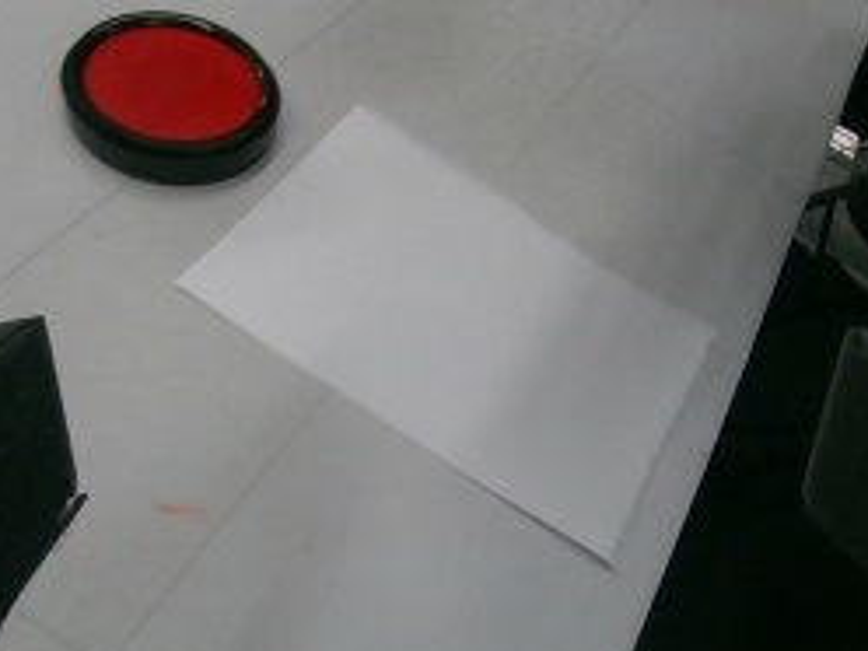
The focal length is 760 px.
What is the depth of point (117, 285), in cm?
21.9
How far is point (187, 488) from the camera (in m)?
0.195
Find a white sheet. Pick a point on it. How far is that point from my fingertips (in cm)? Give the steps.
Where the fingertips would meet: at (422, 387), depth ≈ 10.8 cm
White sheet: at (397, 278), depth ≈ 24.5 cm
Ahead = object depth − fingertip depth = 24.5 − 10.8 = 13.7 cm
Right of the fingertips ≈ -0.2 cm
Down from the fingertips ≈ -4.1 cm
Total distance = √(ahead² + right² + down²) = √(13.7² + (-0.2)² + (-4.1)²) = 14.3 cm
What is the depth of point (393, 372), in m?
0.227
